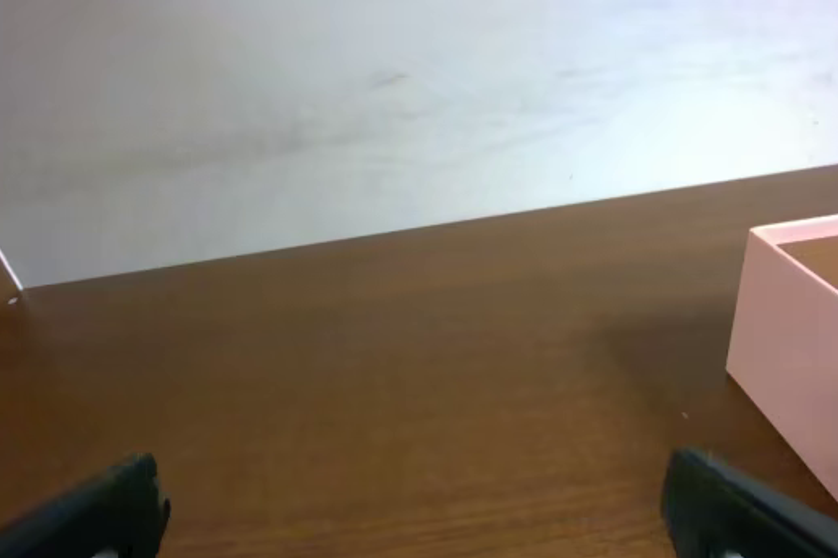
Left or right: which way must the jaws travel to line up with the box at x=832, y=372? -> right
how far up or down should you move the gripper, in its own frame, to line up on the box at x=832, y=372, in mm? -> down 64 millimetres
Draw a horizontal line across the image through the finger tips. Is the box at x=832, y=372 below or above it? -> above
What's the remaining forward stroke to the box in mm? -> 125 millimetres
